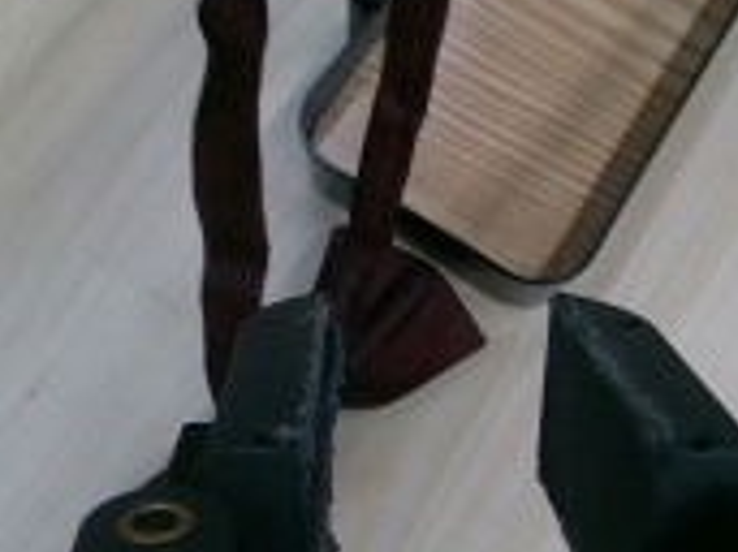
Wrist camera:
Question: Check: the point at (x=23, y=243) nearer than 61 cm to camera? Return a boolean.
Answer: True

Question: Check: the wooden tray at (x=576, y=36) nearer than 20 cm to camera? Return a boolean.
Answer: False

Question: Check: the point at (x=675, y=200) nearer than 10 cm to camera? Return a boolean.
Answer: False

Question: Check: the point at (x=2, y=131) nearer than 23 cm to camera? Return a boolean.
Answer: False

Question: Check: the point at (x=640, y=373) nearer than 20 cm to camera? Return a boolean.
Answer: True

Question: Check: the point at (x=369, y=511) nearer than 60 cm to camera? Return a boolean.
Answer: True

